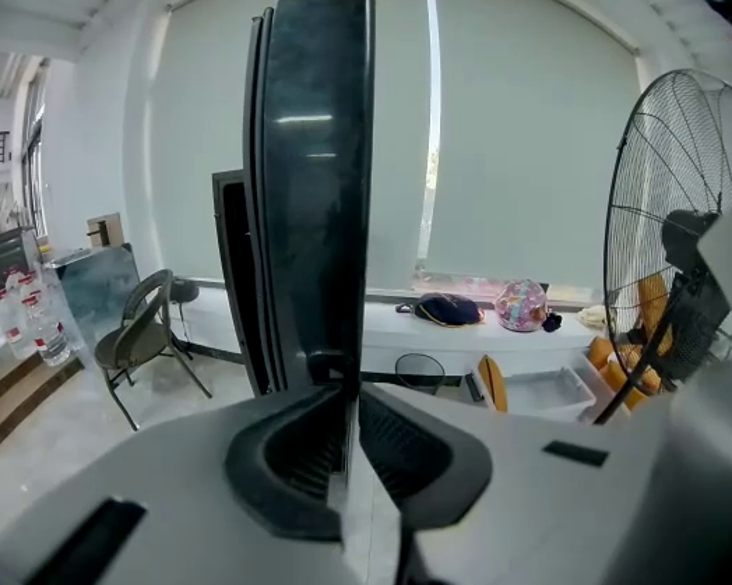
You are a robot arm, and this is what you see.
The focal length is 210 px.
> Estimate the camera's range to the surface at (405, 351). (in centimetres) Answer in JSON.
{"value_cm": 101.4}
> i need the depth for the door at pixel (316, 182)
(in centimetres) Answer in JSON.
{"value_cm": 8.4}
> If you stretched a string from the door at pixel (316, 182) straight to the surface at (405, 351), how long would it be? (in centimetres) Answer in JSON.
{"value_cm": 101.3}
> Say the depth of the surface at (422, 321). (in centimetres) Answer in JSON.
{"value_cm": 106.0}
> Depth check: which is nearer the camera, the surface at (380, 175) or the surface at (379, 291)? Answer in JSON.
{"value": "surface at (380, 175)"}
